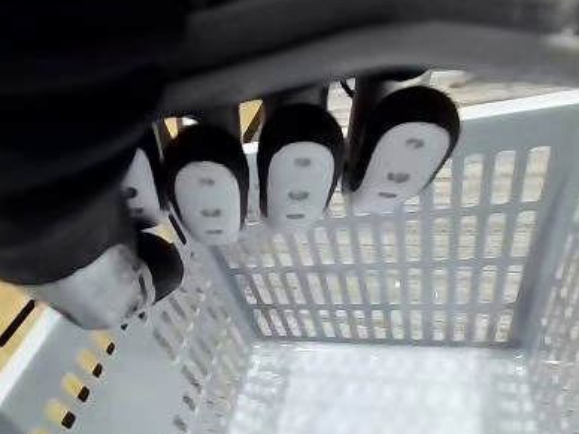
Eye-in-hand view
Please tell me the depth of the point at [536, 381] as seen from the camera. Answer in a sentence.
In this image, the depth of the point at [536, 381] is roughly 0.309 metres.

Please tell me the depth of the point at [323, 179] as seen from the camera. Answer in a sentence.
In this image, the depth of the point at [323, 179] is roughly 0.097 metres.

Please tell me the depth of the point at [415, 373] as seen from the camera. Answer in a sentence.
In this image, the depth of the point at [415, 373] is roughly 0.342 metres.

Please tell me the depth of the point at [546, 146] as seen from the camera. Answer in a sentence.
In this image, the depth of the point at [546, 146] is roughly 0.253 metres.

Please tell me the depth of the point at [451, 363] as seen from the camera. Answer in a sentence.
In this image, the depth of the point at [451, 363] is roughly 0.343 metres.

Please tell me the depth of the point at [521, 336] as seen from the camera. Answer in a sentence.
In this image, the depth of the point at [521, 336] is roughly 0.332 metres.

